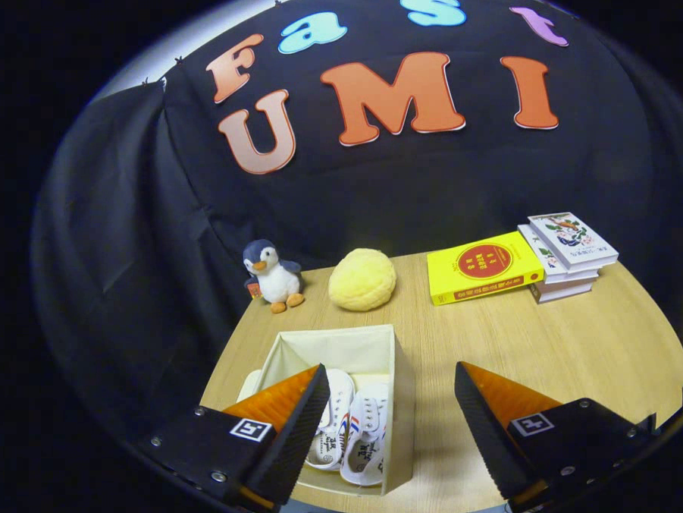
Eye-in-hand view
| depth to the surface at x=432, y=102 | 51.1 centimeters |
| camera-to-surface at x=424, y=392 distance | 34.7 centimeters |
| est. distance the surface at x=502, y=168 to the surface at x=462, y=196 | 16.1 centimeters |
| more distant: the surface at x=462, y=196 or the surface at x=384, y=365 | the surface at x=462, y=196 |
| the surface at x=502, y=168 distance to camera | 56.1 centimeters |
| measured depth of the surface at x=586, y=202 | 49.7 centimeters |
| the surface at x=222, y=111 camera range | 66.2 centimeters |
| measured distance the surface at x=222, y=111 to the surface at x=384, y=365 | 99.3 centimeters |
